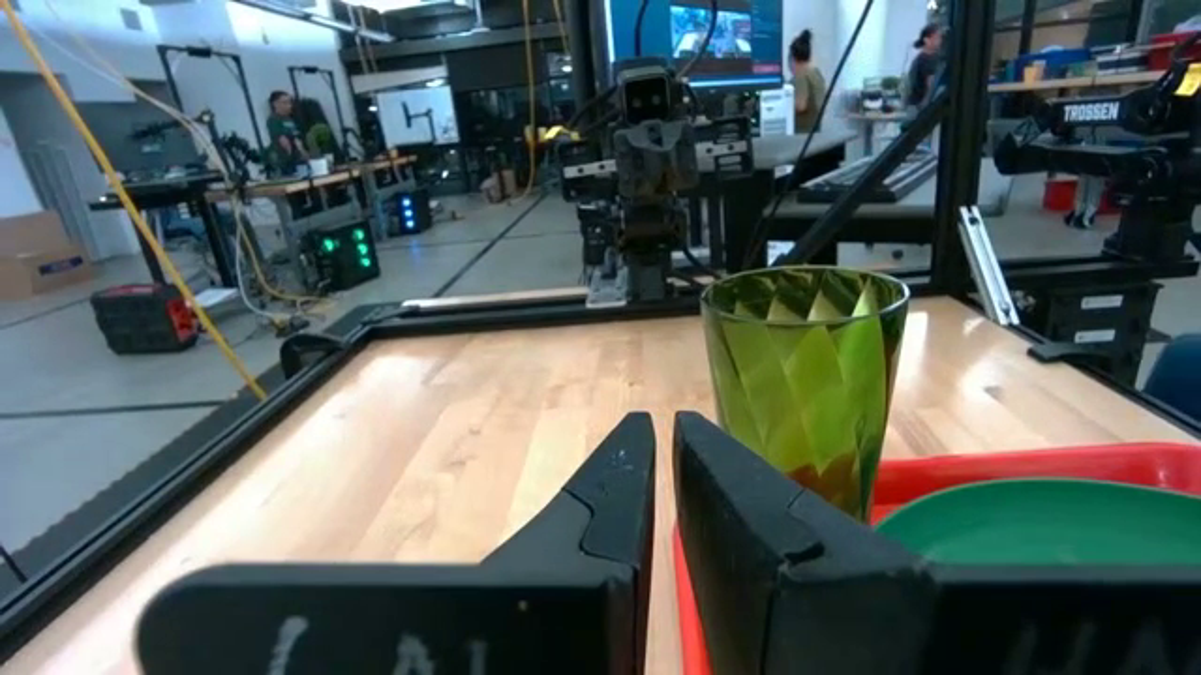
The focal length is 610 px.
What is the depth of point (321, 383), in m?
0.658
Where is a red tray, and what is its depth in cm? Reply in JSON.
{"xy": [1160, 465], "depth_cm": 35.7}
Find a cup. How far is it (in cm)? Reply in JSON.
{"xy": [811, 364], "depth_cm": 24.4}
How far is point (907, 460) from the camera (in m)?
0.377
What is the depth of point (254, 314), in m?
4.103
